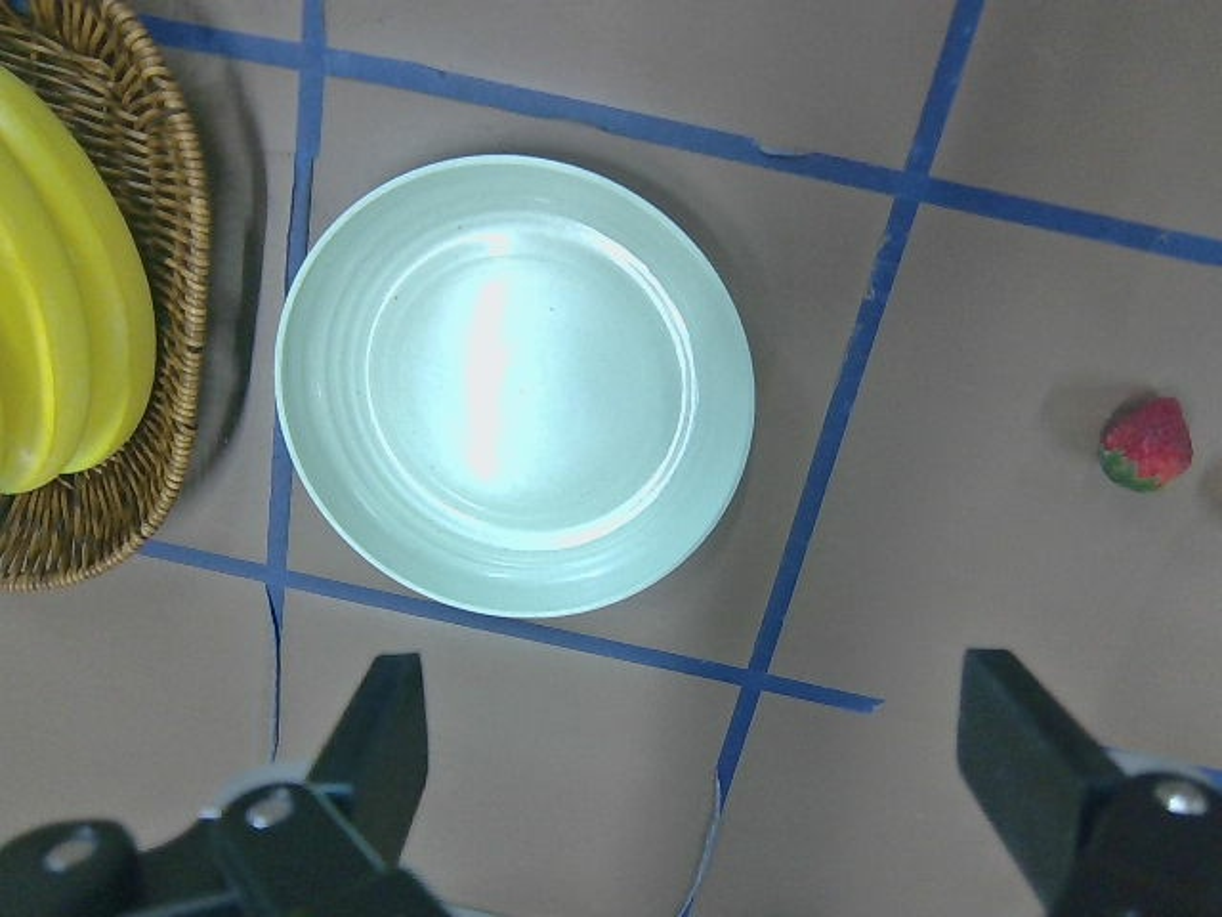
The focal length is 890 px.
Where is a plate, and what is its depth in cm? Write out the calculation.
Location: (516, 383)
Edge pixels: (275, 385), (753, 385)
Size in pixels = 753 - 275 = 478 px
True size ≈ 19.7 cm
Distance from the camera = focal length × true size / size in pixels = 890 × 19.7 / 478 = 36.7 cm
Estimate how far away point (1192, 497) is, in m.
0.387
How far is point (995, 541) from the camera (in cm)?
40.1
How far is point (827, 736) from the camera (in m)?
0.446
